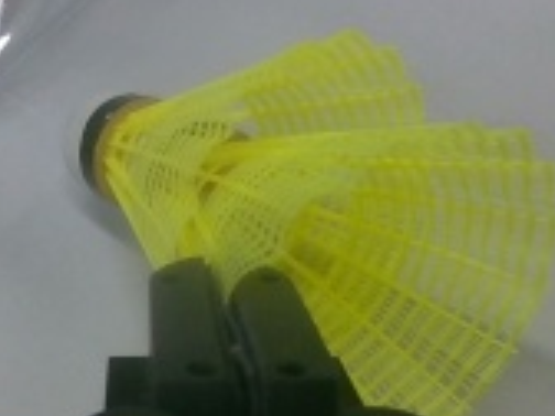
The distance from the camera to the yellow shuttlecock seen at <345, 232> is 0.144 meters.
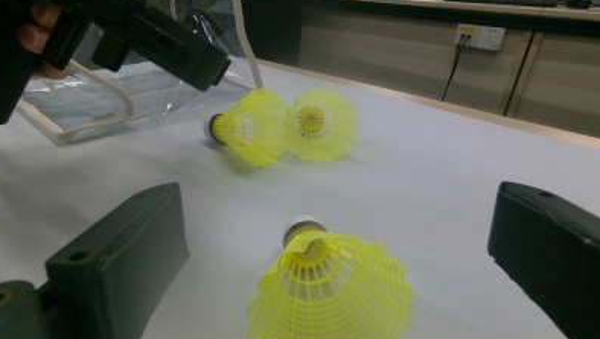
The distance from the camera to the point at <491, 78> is 1.276 meters.
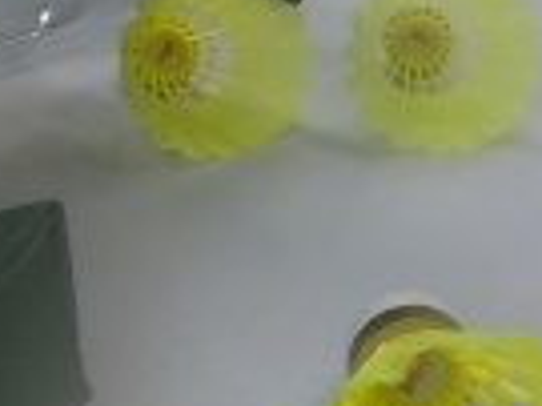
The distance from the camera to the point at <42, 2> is 0.431 meters.
